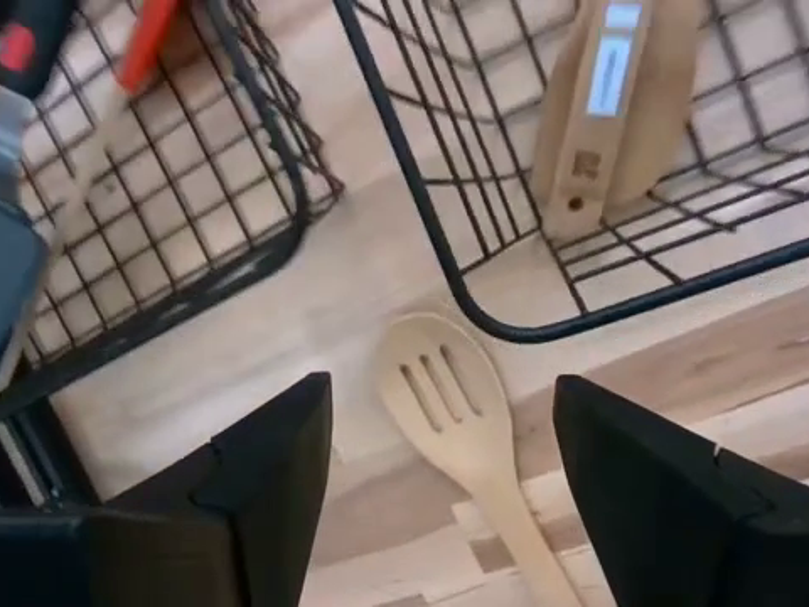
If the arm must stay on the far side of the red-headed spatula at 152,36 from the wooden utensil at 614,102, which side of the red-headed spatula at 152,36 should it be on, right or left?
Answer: Left
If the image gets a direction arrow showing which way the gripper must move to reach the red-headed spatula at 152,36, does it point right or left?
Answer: Left
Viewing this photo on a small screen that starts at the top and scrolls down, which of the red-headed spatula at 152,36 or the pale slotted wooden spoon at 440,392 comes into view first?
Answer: The red-headed spatula
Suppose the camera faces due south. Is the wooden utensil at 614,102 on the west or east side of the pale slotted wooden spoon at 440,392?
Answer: West
